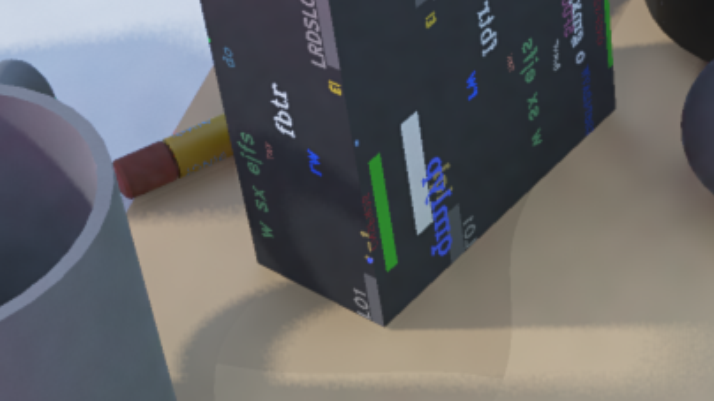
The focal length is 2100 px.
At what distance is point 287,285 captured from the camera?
19.27 inches

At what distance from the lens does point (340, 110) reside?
1.423 ft

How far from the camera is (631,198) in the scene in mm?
496

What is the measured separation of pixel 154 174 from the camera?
0.52 metres

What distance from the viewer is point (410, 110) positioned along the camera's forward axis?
0.45 meters
